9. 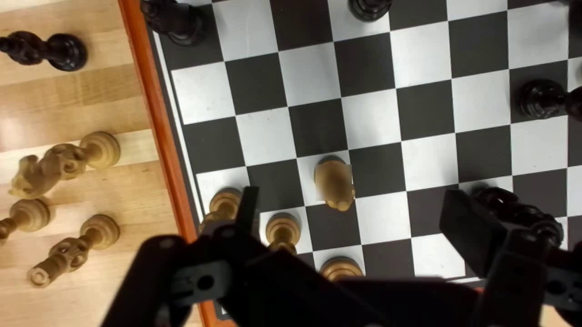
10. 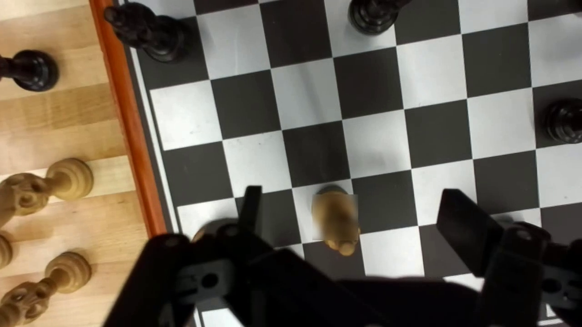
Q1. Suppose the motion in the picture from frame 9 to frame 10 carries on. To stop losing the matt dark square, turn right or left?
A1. Right

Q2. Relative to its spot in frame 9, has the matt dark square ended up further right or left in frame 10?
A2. Right

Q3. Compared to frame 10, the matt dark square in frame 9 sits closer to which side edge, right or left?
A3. Left

